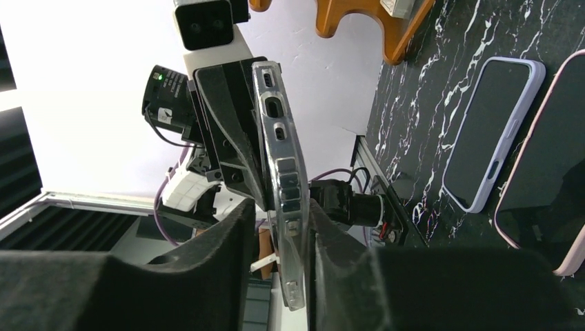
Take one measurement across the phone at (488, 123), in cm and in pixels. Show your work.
Real size ≈ 15.1 cm
Edge pixels: (453, 199), (519, 59)
Size in pixels = √((519 − 453)² + (199 − 59)²) = 155 px
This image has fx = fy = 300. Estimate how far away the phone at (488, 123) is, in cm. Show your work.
Depth = focal length × real size ÷ size in pixels = 300 × 15.1 ÷ 155 = 29.2 cm
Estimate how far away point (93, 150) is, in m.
0.850
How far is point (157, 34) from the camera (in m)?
0.714
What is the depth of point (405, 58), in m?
0.560
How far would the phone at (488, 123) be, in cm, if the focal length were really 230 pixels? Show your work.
Depth = focal length × real size ÷ size in pixels = 230 × 15.1 ÷ 155 = 22.4 cm
